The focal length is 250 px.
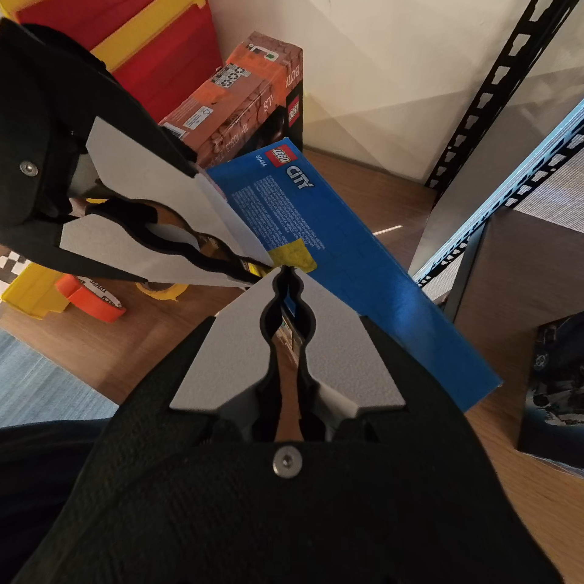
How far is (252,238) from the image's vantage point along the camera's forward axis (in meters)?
0.140

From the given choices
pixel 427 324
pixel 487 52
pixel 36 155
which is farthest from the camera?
pixel 487 52

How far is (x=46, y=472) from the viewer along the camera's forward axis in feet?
1.003

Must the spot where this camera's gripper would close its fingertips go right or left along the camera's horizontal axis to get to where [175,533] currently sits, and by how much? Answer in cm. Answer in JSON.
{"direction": "left", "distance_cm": 1.8}

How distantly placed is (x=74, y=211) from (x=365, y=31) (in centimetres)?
46.0

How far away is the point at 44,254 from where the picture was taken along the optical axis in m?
0.120

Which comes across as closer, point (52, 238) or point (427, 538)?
point (427, 538)

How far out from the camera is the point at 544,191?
412 millimetres

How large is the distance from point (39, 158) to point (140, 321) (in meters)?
0.377

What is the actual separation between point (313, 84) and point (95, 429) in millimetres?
702

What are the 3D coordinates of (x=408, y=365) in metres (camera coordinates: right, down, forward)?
(0.036, 0.023, 0.076)

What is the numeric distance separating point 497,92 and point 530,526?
55.4 centimetres

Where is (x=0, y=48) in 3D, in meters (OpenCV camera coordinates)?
(-0.099, -0.082, 0.083)

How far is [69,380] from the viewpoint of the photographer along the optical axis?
155.4 cm

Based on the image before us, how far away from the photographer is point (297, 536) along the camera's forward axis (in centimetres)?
4.1

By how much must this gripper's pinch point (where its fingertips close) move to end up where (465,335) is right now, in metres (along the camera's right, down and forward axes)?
(0.275, 0.082, 0.232)

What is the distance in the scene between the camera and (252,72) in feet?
0.762

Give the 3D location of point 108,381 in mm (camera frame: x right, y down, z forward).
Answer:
(-292, 142, 389)

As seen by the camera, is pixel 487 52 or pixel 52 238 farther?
pixel 487 52

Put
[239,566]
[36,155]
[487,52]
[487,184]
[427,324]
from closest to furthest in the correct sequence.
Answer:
[239,566]
[36,155]
[427,324]
[487,52]
[487,184]

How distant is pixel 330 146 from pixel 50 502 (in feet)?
2.375

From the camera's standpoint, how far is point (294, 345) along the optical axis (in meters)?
0.183

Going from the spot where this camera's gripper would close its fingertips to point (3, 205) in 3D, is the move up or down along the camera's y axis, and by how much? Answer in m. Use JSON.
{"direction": "up", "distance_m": 0.024}

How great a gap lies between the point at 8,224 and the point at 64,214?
0.020 meters

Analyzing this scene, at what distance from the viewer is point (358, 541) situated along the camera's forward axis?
41 millimetres

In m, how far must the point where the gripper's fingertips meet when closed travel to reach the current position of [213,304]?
0.310

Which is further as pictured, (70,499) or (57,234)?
(57,234)
